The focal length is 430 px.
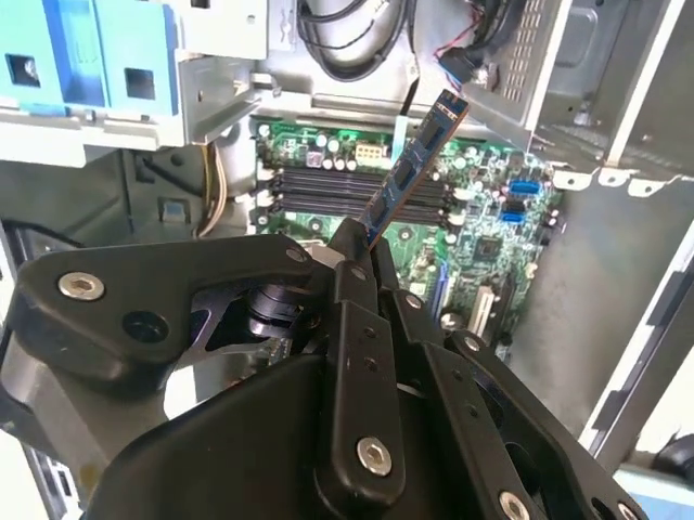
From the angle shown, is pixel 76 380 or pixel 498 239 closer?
pixel 76 380

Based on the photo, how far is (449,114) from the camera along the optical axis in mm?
131

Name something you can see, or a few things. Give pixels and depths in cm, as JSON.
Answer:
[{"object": "ram", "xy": [412, 167], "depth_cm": 14.1}]

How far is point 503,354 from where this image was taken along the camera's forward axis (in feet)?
1.374

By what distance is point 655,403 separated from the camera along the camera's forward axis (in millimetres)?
236

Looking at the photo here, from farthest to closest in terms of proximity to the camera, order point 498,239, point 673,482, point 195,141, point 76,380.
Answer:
1. point 673,482
2. point 498,239
3. point 195,141
4. point 76,380

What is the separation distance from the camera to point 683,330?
21.3cm

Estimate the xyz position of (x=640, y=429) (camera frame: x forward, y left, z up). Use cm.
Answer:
(24.6, -17.0, -9.9)

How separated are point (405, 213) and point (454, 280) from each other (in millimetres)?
82

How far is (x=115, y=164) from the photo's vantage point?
33.3 centimetres

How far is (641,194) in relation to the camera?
0.195 m

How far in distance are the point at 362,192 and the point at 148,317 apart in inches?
10.89

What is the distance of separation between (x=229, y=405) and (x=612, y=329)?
28.5 cm

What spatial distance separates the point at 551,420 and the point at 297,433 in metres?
0.062

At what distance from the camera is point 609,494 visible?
0.263 ft

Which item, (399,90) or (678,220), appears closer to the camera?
(678,220)

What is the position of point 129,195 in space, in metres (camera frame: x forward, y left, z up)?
(0.356, 0.181, 0.053)

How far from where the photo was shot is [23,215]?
0.211m
